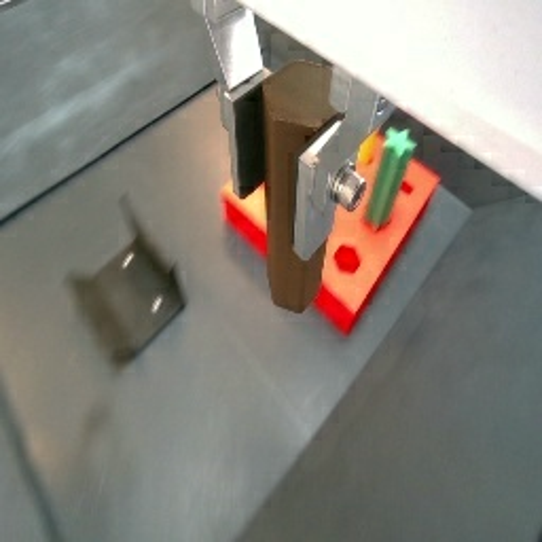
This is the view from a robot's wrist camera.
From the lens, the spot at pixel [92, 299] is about 43.1 centimeters away.
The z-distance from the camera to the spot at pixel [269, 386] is 40.7 centimeters.
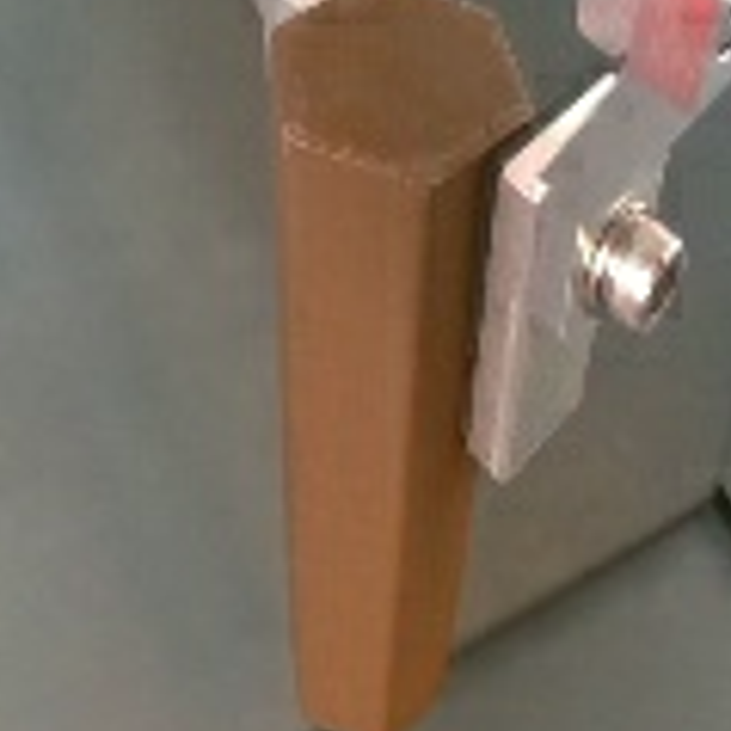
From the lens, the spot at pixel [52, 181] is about 22.4 centimeters away.
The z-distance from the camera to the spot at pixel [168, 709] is 23.5 centimeters.
